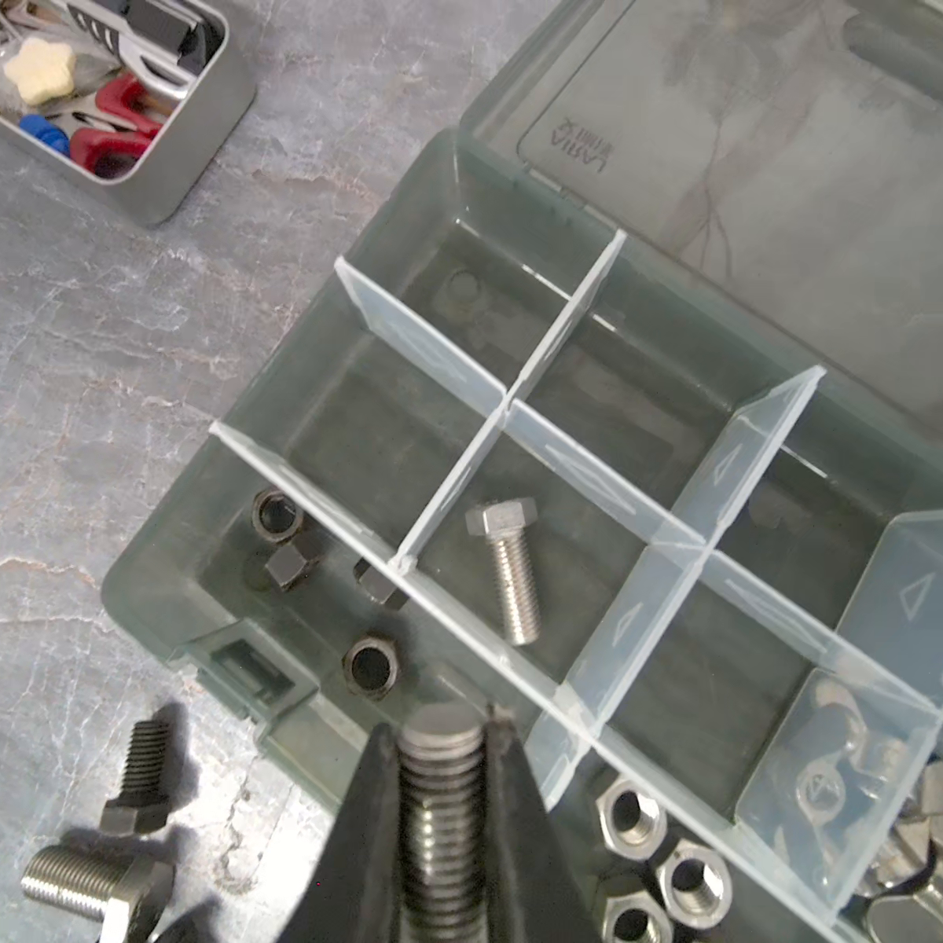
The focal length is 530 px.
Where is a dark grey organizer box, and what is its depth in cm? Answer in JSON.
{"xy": [159, 605], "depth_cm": 18.9}
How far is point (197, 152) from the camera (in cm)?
24.1
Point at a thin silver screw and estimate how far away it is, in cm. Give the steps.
Location: (507, 573)
Edges: (497, 503), (534, 640)
Span in pixels = sqrt((534 - 497)^2 + (640 - 503)^2) = 142 px
Actual span: about 5.0 cm
Depth = focal length * actual span / span in pixels = 530 * 5.0 / 142 = 18.7 cm
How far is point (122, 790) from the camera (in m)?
0.194
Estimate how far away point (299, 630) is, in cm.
21.1
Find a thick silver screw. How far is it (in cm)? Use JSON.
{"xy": [442, 799], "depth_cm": 8.2}
